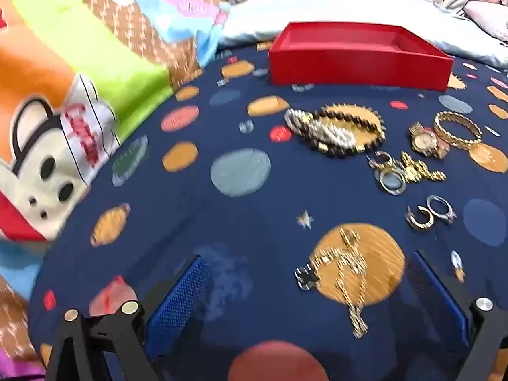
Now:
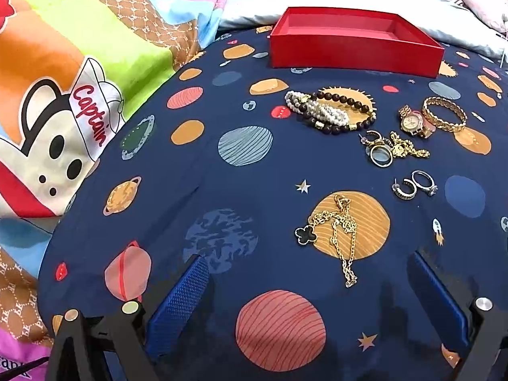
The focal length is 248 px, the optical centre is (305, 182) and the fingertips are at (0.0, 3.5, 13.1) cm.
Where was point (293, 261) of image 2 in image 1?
[293, 307]
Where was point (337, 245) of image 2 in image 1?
[344, 288]
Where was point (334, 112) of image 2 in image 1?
[339, 133]
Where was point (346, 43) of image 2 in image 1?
[350, 57]
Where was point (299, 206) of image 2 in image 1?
[301, 244]
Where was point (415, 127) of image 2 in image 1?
[428, 146]
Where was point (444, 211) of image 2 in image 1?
[464, 241]
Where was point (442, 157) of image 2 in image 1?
[458, 179]
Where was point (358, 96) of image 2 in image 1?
[365, 114]
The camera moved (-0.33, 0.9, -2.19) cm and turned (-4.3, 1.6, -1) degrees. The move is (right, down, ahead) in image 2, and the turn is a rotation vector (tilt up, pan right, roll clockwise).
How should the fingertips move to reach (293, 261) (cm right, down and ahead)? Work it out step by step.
Match in image 1: (293, 307)
Lens distortion: too large to triangulate
Depth ≈ 14.3 cm
Right of the camera ≈ -0.7 cm
Down from the camera ≈ 4.8 cm
From the fingertips = (right, down, depth) - fingertips = (-0.7, 4.8, 14.3) - (0.0, 3.5, 13.1) = (-0.7, 1.3, 1.2) cm
Is that point where the fingertips would close? maybe
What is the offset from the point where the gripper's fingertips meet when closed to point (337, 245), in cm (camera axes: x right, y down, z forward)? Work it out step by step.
Match in image 1: (344, 288)
Lens distortion: too large to triangulate
Depth ≈ 15.1 cm
Right of the camera = (x - centre x) * depth / focal length = (337 - 305) * 15.1 / 248 = 1.9 cm
Down from the camera = (y - centre y) * depth / focal length = (245 - 182) * 15.1 / 248 = 3.8 cm
From the fingertips = (right, down, depth) - fingertips = (1.9, 3.8, 15.1) - (0.0, 3.5, 13.1) = (1.9, 0.3, 2.0) cm
Is that point where the fingertips would close? no
